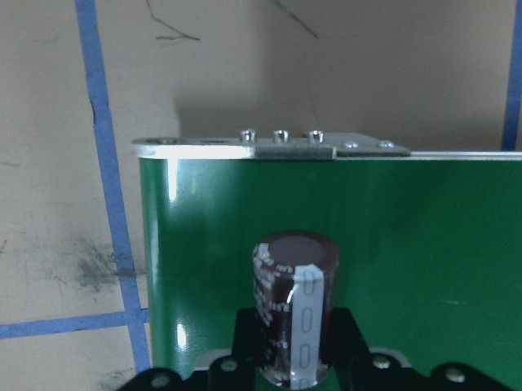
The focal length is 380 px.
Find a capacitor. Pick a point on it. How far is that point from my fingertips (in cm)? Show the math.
Where the fingertips would meet: at (292, 332), depth ≈ 16.0 cm
Capacitor: at (296, 262), depth ≈ 12.6 cm
Ahead = object depth - fingertip depth = 12.6 - 16.0 = -3.4 cm
Right of the fingertips ≈ -0.1 cm
Down from the fingertips ≈ -3.6 cm
Total distance = √(ahead² + right² + down²) = √((-3.4)² + (-0.1)² + (-3.6)²) = 5.0 cm
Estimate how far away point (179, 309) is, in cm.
16.3
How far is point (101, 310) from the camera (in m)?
0.232
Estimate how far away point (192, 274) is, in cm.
16.0
